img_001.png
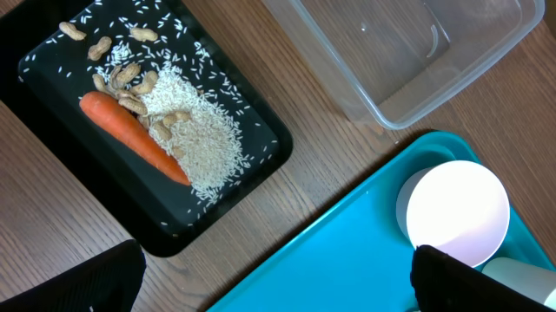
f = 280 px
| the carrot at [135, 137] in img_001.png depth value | 28.7 cm. |
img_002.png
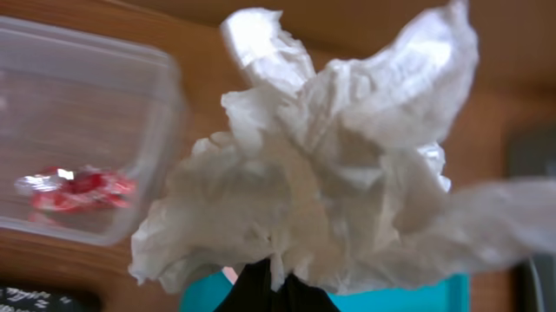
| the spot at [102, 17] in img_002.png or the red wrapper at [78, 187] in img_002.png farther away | The spot at [102, 17] in img_002.png. |
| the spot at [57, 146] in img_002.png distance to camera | 34.4 cm. |
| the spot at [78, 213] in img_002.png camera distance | 32.1 cm. |
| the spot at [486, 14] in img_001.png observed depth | 28.1 cm. |
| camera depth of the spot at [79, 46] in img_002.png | 28.4 cm. |
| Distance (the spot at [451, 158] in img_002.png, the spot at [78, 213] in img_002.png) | 46.2 cm. |
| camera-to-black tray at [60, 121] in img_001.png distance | 29.7 cm. |
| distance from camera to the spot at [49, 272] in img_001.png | 30.8 cm. |
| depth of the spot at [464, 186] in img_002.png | 35.7 cm. |
